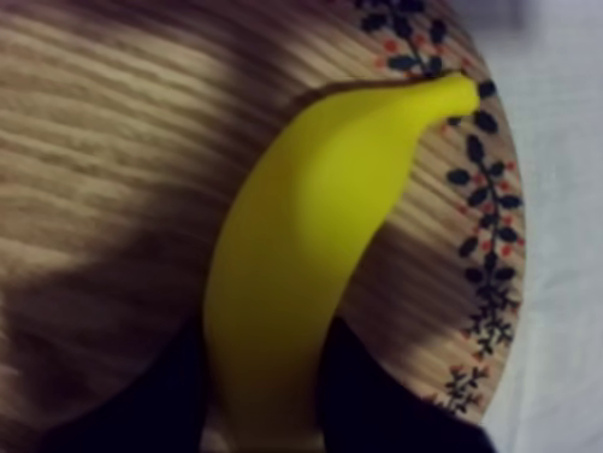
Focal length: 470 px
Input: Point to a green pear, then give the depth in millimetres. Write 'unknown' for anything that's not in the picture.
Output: unknown
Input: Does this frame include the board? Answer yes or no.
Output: yes
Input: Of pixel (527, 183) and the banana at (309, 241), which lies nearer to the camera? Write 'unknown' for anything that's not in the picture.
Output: banana at (309, 241)
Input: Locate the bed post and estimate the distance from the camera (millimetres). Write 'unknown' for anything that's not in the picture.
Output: unknown
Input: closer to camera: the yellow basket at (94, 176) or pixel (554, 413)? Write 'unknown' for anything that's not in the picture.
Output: unknown
